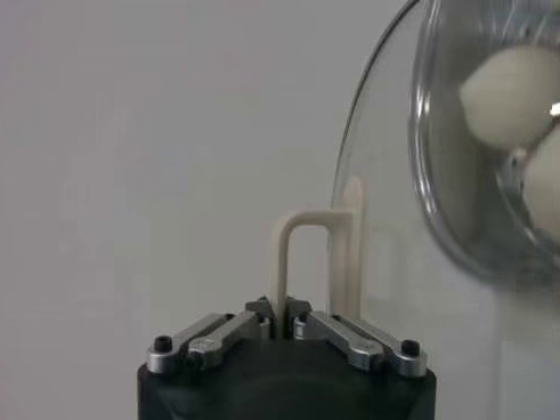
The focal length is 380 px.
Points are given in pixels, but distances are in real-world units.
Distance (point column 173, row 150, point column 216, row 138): 0.060 meters
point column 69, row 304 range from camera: 0.490 meters
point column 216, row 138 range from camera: 0.513 meters
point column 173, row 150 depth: 0.509 meters
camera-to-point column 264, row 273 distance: 0.501 meters
